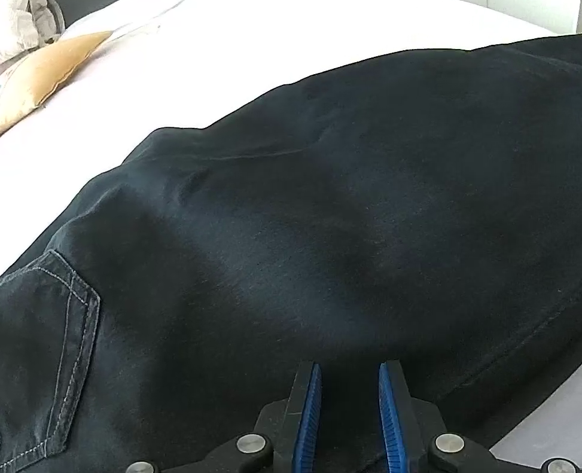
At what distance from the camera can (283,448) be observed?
0.073m

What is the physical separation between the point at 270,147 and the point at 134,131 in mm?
212

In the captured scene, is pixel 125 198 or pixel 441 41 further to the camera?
pixel 441 41

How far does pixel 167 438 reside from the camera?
13.1 centimetres

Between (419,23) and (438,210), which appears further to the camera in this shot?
(419,23)

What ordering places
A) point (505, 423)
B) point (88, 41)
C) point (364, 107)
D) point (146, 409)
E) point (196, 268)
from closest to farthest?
point (505, 423)
point (146, 409)
point (196, 268)
point (364, 107)
point (88, 41)

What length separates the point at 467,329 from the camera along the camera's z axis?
124 mm

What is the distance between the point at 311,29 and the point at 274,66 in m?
0.131

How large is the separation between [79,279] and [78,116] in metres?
0.399

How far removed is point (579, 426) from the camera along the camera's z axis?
96 millimetres

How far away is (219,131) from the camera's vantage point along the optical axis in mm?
255

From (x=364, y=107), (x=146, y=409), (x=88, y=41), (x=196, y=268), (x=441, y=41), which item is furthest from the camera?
(x=88, y=41)

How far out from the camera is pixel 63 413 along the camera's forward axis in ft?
0.505

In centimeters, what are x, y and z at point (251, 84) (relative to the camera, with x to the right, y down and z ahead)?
(-4.4, -15.4, 35.1)

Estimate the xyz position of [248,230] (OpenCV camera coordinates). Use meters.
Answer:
(-0.022, -0.003, 0.187)

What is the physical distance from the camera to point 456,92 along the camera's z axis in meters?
0.223

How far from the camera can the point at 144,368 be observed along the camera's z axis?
154mm

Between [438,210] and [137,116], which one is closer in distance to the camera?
[438,210]

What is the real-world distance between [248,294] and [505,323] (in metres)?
0.109

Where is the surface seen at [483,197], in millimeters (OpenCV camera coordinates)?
(92, -21, 162)

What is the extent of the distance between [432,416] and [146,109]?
42.4cm

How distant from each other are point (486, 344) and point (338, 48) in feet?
1.150

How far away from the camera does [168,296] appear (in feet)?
0.587
